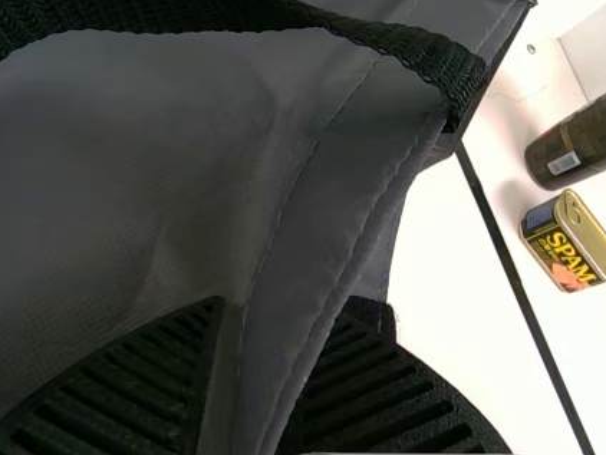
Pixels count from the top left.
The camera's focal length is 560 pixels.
**4cm wide hole, the tin at pixel (563, 236) pass or not**
no

**Could you estimate how far the tin at pixel (563, 236) is from the camera, in centimetres? No need to be exact. Number only.**
52

